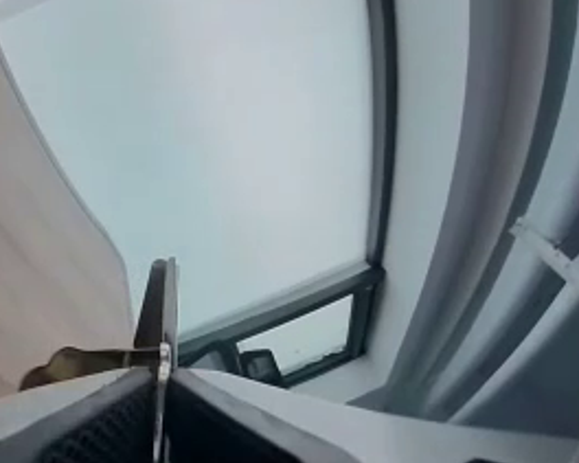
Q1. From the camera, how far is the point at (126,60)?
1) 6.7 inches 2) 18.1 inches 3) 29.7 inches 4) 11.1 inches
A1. 3) 29.7 inches

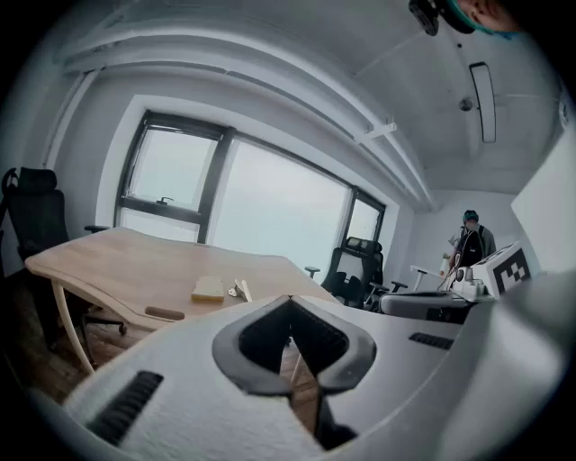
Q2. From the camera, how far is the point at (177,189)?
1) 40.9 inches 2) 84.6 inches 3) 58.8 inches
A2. 1) 40.9 inches

